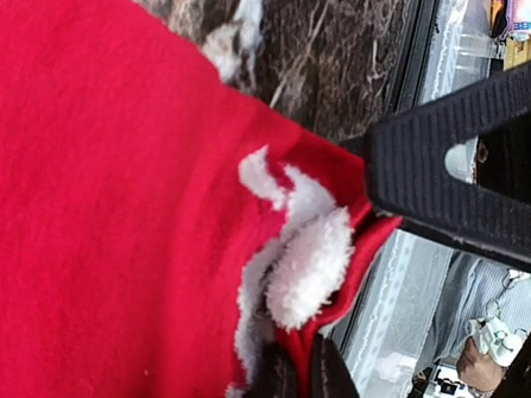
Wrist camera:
Q: Move the end effector until it points at the bundled bright red fabric sock — how far in each direction, sideways and vertical? I need it in millimetres.
A: 26 millimeters left and 53 millimeters up, roughly.
Q: How far is the bundled bright red fabric sock from where the picture was taken? I need it in millimetres.
A: Its depth is about 54 millimeters.
